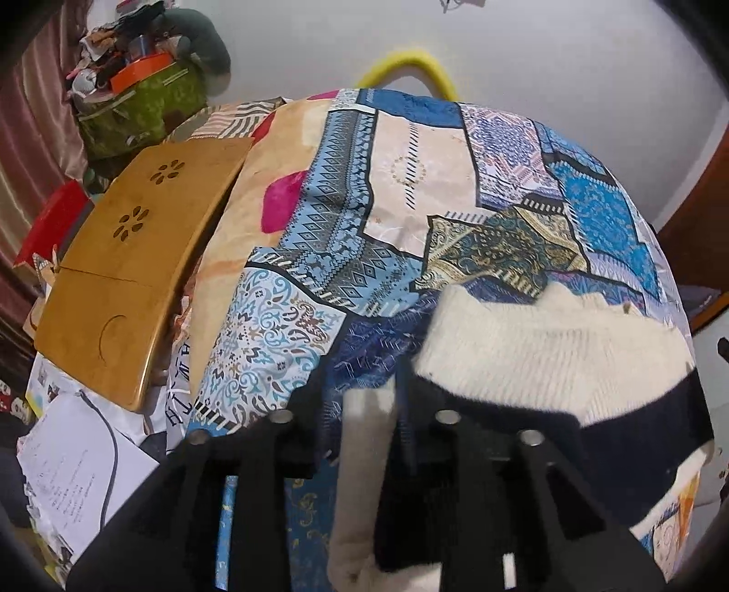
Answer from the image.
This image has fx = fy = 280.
distance from camera to the spot at <364, 455>, in millimeters? No need to be exact. Leave out the unit.
=> 156
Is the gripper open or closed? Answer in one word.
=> Open
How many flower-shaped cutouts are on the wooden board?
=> There are two flower-shaped cutouts.
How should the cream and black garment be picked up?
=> Pinch a fold and lift gently.
